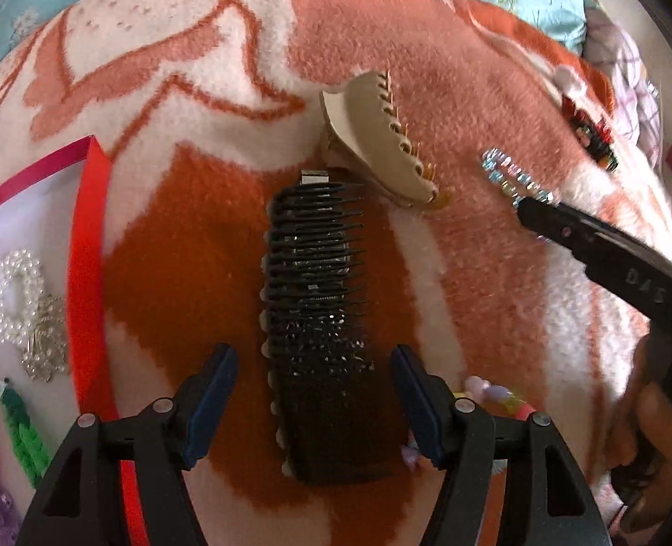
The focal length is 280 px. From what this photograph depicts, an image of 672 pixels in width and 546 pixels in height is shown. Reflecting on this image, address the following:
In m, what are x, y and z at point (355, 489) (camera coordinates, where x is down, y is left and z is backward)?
(0.097, -0.011, -0.101)

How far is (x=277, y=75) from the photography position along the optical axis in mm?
176

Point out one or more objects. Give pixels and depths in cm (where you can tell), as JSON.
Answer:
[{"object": "red-rimmed box", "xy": [83, 250], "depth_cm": 8.6}, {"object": "black comb clip", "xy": [318, 323], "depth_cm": 11.9}, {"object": "pearl ring", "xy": [16, 296]}]

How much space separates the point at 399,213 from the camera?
14.9cm

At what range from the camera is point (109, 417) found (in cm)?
7.7

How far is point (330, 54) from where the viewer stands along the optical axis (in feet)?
0.604

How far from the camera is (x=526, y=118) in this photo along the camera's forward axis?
0.182 metres

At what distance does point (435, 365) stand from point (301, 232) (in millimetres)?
86

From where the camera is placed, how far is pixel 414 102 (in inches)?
6.98

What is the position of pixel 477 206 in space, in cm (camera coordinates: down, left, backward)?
(-3.9, -8.3, -14.9)

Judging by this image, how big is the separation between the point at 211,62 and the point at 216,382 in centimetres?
22.4

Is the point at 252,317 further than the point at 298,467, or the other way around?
the point at 252,317

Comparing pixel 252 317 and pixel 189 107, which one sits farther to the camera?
pixel 189 107

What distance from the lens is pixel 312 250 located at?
125 millimetres

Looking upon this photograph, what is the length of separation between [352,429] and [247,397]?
46 millimetres

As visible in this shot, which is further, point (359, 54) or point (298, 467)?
point (359, 54)

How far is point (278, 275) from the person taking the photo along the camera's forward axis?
12.3 centimetres

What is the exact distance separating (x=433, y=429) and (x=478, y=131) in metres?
0.195
